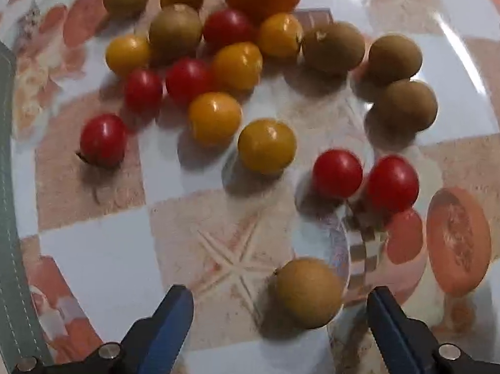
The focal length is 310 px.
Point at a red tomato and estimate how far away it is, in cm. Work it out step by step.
Location: (336, 170)
Edges: (312, 173), (363, 173)
Size in the image = 363 - 312 = 51 px
Actual size ≈ 2.0 cm
Distance from the camera = focal length * actual size / size in the image = 310 * 2.0 / 51 = 12.2 cm
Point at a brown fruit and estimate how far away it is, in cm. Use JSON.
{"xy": [308, 288], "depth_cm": 10.3}
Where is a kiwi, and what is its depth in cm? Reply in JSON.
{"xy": [333, 49], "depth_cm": 11.4}
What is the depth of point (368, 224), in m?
0.13
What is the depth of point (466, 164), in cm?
13.4
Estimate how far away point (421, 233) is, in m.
0.13
